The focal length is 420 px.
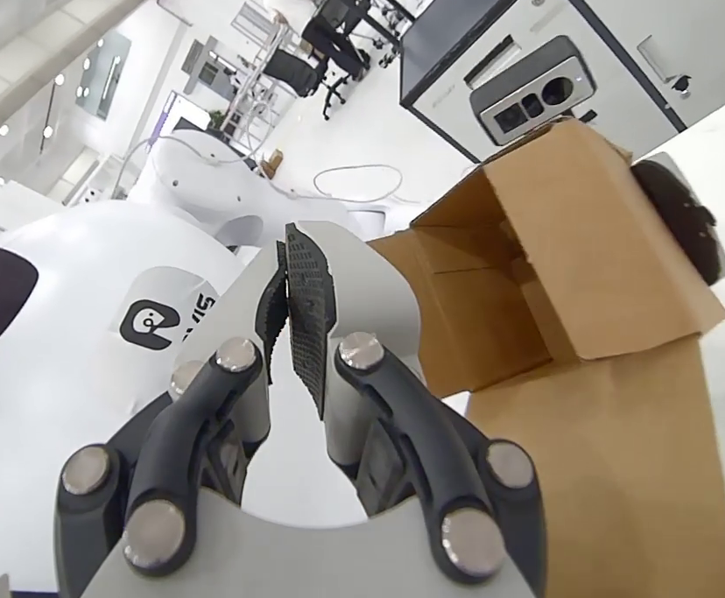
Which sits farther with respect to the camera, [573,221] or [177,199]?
[177,199]

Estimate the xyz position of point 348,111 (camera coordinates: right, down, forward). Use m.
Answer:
(-0.148, -1.832, 3.972)

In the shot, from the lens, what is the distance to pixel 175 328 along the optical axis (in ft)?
0.827

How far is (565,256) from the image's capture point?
0.135 metres

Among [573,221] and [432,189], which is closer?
[573,221]

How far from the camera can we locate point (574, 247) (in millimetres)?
134

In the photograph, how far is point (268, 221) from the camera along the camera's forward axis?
1.562 ft

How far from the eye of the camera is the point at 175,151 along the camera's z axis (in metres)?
0.402

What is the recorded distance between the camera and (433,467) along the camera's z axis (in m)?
0.070

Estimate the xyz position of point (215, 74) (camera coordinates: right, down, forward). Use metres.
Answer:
(-2.102, -3.162, 5.491)

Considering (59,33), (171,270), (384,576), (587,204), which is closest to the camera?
(384,576)

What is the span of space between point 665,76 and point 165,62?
6.584 meters

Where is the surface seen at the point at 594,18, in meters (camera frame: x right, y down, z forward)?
(0.458, -0.544, 0.776)

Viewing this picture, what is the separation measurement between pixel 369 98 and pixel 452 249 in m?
3.912

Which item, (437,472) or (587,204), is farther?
(587,204)

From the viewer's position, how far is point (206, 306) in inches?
10.75

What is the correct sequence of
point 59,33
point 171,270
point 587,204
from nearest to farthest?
point 587,204, point 171,270, point 59,33

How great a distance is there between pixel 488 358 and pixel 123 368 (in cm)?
19.2

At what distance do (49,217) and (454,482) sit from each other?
369 mm

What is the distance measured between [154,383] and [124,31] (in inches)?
280.90

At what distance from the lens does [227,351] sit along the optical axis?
0.087 m

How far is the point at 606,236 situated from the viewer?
13.1 cm

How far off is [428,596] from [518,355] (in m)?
0.154
